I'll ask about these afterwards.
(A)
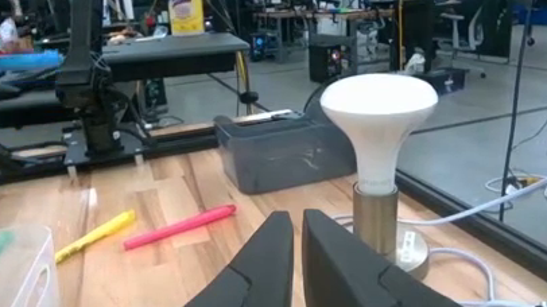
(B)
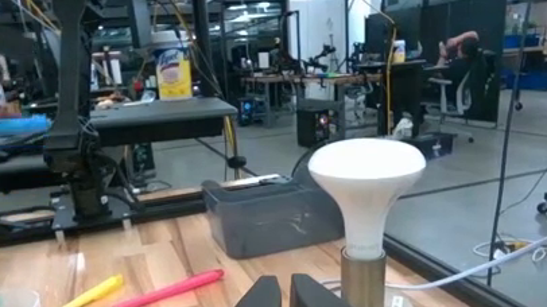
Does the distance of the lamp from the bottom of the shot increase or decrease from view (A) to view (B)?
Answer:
Decrease
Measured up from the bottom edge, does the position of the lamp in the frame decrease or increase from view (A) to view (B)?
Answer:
Decrease
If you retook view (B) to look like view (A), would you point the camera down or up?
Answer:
Down
